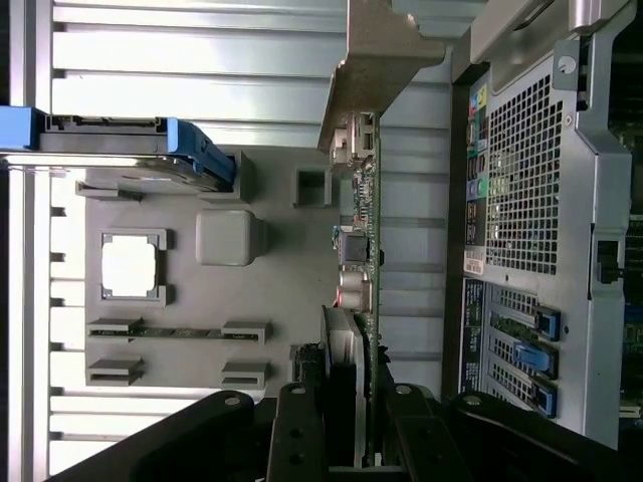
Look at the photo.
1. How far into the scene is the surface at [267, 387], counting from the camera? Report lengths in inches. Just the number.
13.5
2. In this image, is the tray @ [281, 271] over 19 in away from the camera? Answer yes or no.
No.
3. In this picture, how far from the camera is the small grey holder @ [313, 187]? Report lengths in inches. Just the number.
13.0
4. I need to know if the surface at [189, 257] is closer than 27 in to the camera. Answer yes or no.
Yes.
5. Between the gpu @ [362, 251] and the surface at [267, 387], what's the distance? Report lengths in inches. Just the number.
9.6
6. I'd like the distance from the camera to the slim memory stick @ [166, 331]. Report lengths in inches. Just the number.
13.0
